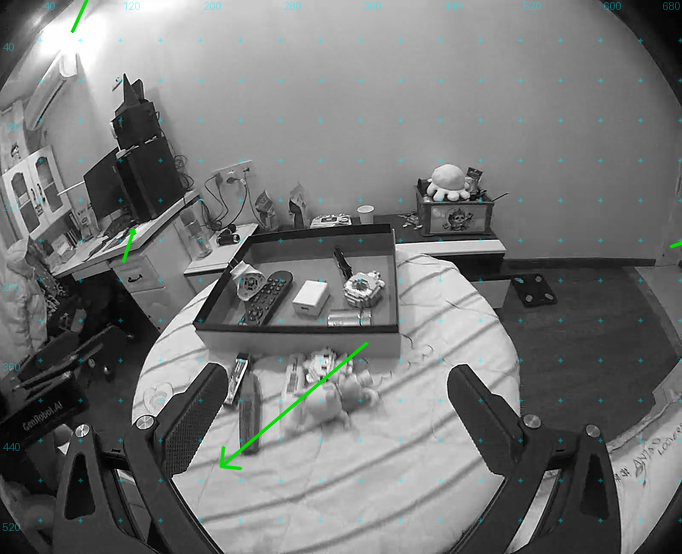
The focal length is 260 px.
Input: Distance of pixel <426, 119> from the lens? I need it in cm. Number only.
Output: 92.6
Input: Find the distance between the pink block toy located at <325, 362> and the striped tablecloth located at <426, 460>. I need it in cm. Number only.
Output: 15.6
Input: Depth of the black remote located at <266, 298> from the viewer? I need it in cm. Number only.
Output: 40.3
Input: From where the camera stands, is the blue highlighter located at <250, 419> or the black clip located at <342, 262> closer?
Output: blue highlighter
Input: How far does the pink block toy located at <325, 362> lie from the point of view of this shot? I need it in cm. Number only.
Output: 29.5
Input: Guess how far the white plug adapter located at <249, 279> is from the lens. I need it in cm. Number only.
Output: 41.4
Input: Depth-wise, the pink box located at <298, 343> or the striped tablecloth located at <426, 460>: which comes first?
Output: striped tablecloth
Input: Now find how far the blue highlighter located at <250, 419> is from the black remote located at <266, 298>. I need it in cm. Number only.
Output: 19.6
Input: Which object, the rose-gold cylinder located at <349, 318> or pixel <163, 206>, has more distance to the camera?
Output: pixel <163, 206>
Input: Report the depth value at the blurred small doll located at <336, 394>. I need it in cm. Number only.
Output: 24.6
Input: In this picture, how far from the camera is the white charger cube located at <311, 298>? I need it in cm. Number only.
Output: 37.5
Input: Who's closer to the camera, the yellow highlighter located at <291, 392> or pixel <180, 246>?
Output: yellow highlighter located at <291, 392>
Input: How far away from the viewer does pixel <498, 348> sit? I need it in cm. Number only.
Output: 28.1
